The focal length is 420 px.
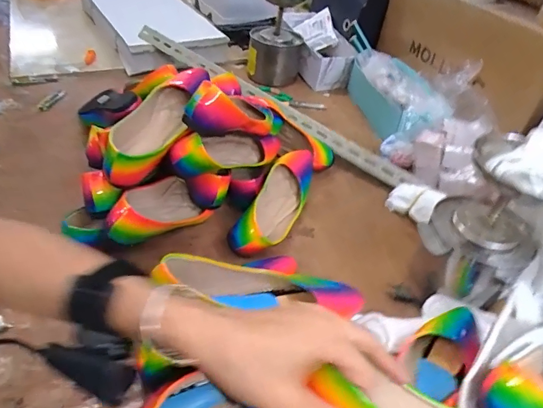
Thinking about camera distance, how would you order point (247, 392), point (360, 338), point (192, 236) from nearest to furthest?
point (247, 392) < point (360, 338) < point (192, 236)

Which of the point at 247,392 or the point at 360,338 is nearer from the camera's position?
the point at 247,392

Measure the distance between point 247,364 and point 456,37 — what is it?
112.7 centimetres

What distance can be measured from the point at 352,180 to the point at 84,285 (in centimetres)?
60.6

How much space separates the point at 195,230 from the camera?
68.4 centimetres

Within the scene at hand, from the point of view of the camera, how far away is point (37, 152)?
0.824 metres

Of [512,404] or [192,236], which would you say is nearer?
[512,404]

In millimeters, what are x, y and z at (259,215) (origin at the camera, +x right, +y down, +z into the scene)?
(-19, 18, 645)

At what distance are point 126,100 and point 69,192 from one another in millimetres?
202

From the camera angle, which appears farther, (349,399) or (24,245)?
(24,245)

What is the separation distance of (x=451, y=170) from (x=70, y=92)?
2.945 feet

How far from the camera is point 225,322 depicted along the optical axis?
27.3 centimetres

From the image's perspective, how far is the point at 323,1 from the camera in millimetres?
1217

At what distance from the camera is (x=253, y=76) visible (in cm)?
114.1

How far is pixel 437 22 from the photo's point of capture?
109.8 cm

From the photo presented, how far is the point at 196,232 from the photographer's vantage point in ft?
2.240

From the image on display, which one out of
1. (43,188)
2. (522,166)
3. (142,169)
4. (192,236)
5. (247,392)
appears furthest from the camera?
(43,188)

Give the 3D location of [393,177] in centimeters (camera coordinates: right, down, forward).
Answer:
(22.8, -4.9, 77.9)

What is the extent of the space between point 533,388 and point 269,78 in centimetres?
96.4

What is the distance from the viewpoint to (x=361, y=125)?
3.389 ft

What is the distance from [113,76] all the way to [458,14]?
2.951 feet

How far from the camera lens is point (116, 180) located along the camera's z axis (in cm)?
55.8

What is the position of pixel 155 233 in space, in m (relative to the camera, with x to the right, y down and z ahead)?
(-0.166, 0.042, 0.592)
